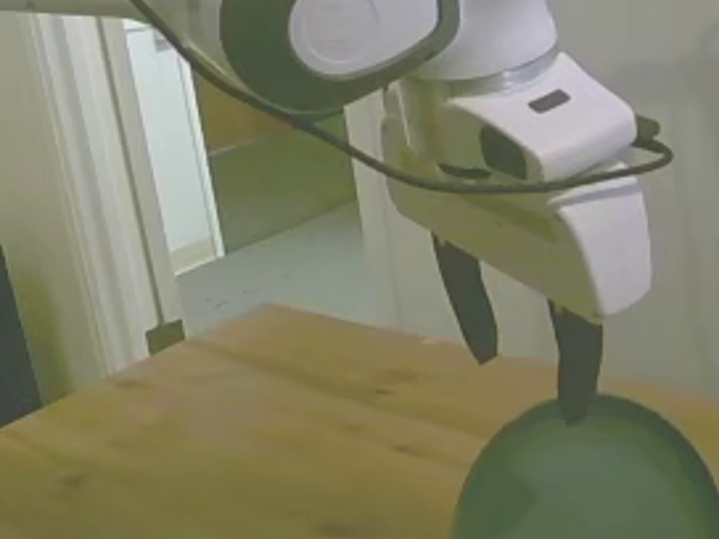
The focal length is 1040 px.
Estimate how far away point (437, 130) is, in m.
0.52
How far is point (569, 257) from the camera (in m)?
0.51
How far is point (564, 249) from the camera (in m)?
0.51
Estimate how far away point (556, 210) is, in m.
0.49
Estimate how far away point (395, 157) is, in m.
0.63
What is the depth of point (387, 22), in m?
0.45
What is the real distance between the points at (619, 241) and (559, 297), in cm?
6.3
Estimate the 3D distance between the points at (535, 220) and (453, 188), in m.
0.07
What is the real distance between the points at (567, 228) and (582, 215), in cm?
1.0
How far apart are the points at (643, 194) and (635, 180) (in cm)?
0.8
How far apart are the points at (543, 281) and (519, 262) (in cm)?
1.9
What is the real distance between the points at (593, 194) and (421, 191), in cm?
15.0
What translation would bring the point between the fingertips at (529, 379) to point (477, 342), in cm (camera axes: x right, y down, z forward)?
-3.1, -1.9, 2.2
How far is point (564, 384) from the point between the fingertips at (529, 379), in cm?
5.7
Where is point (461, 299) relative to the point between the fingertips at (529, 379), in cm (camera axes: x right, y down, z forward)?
-4.2, -4.7, 1.1
